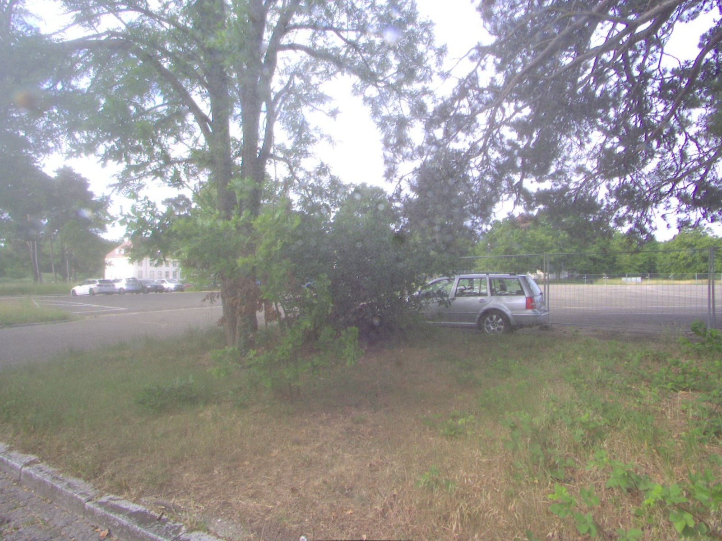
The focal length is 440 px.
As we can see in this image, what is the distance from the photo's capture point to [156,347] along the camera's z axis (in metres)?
7.82

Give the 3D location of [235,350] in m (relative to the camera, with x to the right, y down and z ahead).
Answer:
(-1.98, 1.21, 6.97)

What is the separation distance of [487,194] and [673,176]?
514cm

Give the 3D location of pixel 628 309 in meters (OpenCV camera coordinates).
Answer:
(11.35, 1.59, 18.76)

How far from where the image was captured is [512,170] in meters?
7.50

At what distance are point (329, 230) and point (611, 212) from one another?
8.52 metres

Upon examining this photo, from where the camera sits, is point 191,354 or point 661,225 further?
point 661,225

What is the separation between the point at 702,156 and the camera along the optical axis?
10.0m

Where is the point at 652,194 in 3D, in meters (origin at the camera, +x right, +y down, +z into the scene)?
(6.61, -1.65, 10.06)

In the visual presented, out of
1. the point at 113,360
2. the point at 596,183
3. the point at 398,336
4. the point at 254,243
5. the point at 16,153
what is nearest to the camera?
the point at 254,243

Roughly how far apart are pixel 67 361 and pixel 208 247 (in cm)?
456

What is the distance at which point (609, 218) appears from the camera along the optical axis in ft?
33.5

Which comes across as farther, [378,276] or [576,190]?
[576,190]

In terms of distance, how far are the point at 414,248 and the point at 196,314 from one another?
11.7 meters

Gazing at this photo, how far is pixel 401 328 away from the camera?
26.4ft

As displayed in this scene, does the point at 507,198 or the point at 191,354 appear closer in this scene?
the point at 191,354

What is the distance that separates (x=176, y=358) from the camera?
7.02m

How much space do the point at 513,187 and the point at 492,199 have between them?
1.70ft

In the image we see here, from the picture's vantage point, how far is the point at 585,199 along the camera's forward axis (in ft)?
34.6

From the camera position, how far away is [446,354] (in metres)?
7.23

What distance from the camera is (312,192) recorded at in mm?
10966

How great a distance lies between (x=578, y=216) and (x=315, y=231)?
7.23m

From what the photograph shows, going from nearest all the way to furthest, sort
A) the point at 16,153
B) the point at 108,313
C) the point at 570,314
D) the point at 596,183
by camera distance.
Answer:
1. the point at 16,153
2. the point at 596,183
3. the point at 570,314
4. the point at 108,313
